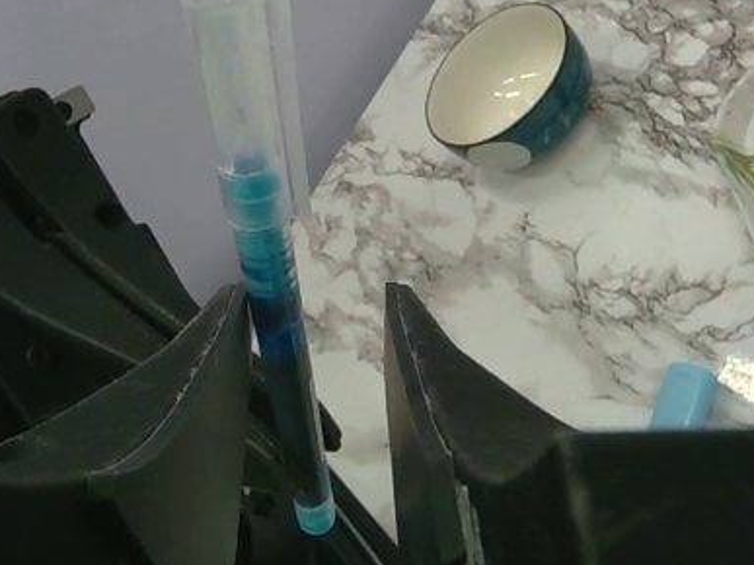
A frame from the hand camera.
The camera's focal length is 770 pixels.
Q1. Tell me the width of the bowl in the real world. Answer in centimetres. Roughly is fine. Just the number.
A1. 10

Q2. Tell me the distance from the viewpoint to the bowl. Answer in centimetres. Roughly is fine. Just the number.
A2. 54

